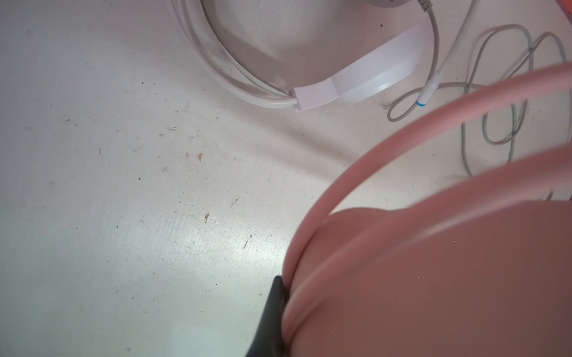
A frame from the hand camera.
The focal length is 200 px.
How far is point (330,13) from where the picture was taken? approximately 22.2 cm
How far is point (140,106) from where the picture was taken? approximately 18.5 cm
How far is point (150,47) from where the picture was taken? approximately 17.9 cm
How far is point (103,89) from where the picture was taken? approximately 17.5 cm
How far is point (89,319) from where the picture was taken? approximately 20.8 cm
